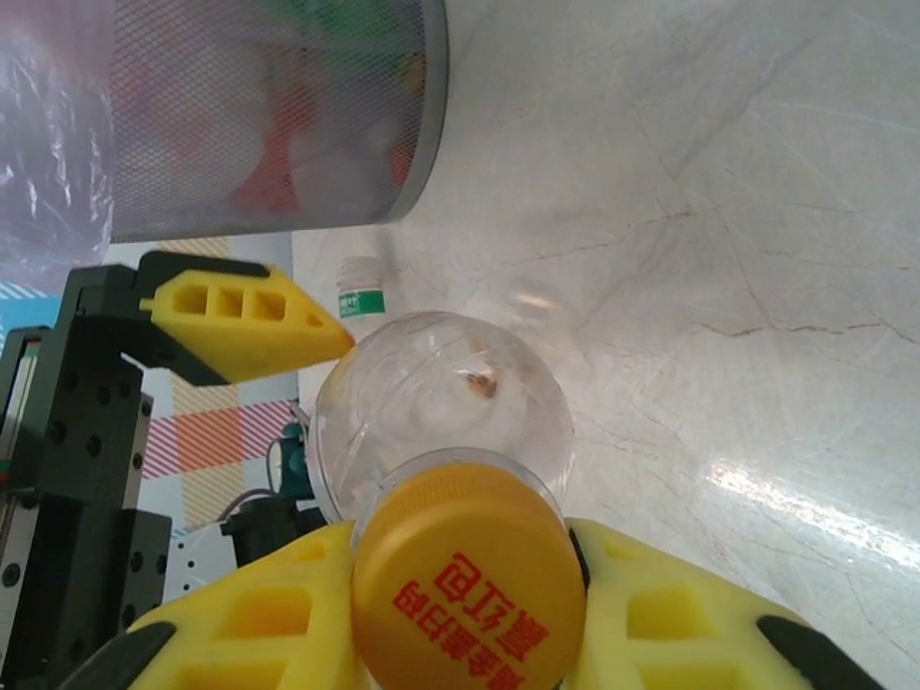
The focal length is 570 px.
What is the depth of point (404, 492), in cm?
7.5
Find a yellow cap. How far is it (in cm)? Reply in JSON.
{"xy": [467, 588], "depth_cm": 6.8}
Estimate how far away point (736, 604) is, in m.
0.07
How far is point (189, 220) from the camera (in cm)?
37.1
